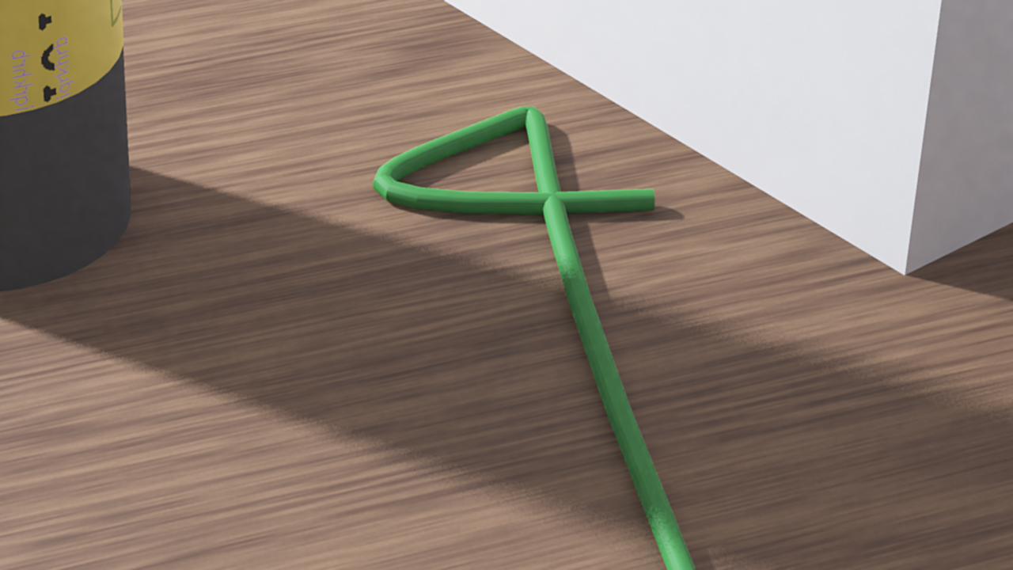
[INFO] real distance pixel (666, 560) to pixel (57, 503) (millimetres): 109
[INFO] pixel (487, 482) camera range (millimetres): 509
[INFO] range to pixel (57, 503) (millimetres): 500
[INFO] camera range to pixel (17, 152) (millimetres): 539
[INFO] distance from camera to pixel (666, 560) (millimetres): 487
